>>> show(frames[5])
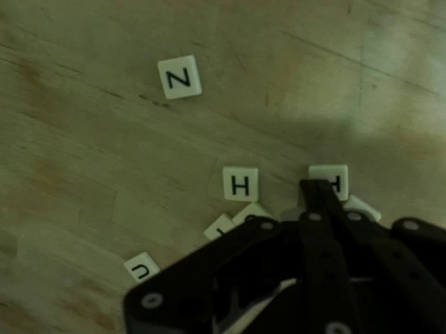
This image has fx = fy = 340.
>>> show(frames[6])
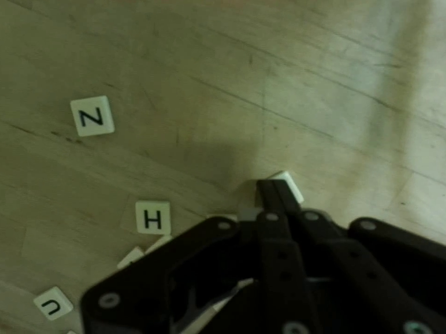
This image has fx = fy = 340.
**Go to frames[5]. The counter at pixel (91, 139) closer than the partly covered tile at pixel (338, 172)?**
Nope.

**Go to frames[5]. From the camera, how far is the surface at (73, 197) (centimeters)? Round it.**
22 cm.

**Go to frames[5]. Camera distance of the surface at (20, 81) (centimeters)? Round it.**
20 cm.

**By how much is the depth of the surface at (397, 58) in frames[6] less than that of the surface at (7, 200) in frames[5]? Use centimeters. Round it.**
9 cm.

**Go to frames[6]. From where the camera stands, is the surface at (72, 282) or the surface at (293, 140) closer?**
The surface at (293, 140).

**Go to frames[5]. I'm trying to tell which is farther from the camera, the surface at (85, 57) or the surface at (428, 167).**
The surface at (85, 57).

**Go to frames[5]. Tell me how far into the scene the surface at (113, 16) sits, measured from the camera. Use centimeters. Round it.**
17 cm.

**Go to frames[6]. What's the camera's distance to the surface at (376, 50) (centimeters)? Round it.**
15 cm.

